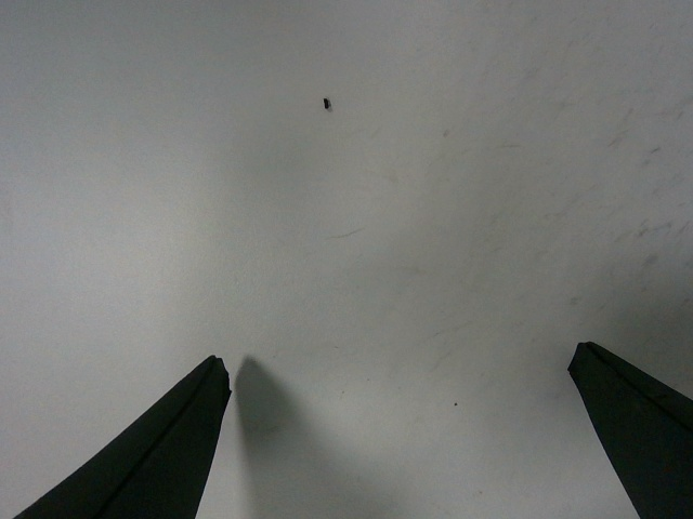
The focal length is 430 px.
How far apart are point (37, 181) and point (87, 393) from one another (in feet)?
0.183

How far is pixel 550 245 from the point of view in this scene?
0.339 feet

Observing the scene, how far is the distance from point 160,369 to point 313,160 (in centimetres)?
6.4

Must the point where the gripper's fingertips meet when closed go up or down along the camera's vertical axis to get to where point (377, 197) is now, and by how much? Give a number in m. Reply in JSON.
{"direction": "up", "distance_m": 0.039}

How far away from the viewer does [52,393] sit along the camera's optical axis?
0.358 ft

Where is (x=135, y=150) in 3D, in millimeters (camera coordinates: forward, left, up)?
(107, 53, 28)

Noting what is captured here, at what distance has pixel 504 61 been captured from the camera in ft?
0.346

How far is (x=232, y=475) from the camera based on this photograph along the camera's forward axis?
0.343 ft

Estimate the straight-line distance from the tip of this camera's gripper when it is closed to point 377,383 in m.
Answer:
0.007

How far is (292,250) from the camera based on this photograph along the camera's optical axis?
104mm

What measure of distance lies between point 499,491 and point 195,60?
130 mm

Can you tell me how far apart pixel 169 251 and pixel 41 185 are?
39 mm

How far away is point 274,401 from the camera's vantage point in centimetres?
10.5

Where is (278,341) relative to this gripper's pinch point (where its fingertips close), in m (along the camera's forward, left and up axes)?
(0.004, 0.024, 0.004)

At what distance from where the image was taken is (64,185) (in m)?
0.109

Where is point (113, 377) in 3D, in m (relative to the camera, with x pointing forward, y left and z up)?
(0.107, 0.058, -0.028)

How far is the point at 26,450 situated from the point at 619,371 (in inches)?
5.57

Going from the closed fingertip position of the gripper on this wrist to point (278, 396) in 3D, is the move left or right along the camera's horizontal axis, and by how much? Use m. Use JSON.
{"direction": "left", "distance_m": 0.024}

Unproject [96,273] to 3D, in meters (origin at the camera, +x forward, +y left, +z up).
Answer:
(0.108, 0.063, -0.002)

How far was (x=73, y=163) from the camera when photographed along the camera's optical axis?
0.356ft

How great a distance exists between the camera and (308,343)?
10.4 centimetres

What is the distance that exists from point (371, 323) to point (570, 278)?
0.160 ft
